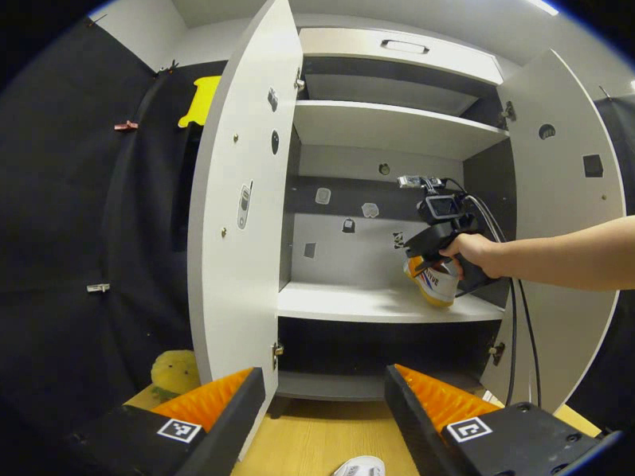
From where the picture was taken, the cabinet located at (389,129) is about 54.5cm away.
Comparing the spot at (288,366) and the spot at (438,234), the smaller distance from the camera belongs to the spot at (438,234).
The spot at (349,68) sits 49.5cm from the camera.
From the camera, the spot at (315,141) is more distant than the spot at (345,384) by 23.0cm.
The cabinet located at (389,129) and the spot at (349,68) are 21.1cm apart.
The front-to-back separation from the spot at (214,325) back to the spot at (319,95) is 45.2cm.
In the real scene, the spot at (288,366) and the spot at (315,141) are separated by 65.8cm, point to point.
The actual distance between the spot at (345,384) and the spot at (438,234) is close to 37.7cm.
